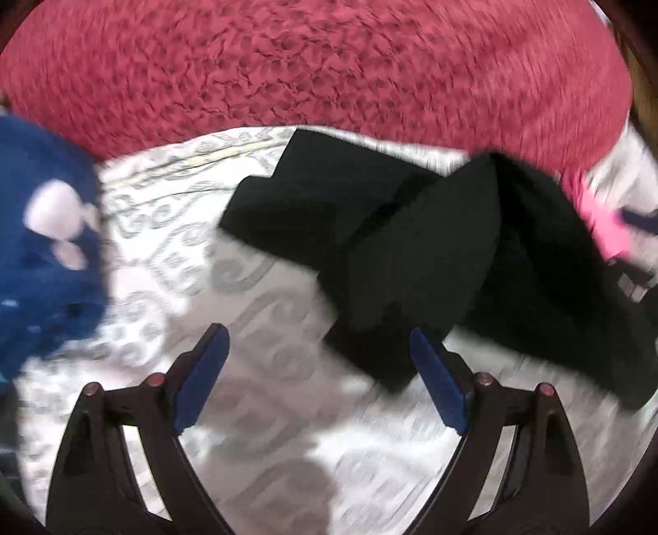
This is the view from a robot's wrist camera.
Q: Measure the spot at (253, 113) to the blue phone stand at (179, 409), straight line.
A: I can't answer that: there isn't a blue phone stand in the photo.
Q: Distance from camera to the spot at (130, 119): does it exceed 10 centimetres? Return a boolean.
A: true
Q: Given the large red fuzzy blanket at (329, 66) and the spot at (166, 254), return the one closer to the camera.
A: The spot at (166, 254) is closest.
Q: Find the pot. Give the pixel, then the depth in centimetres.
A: No pot in view, so I can't say.
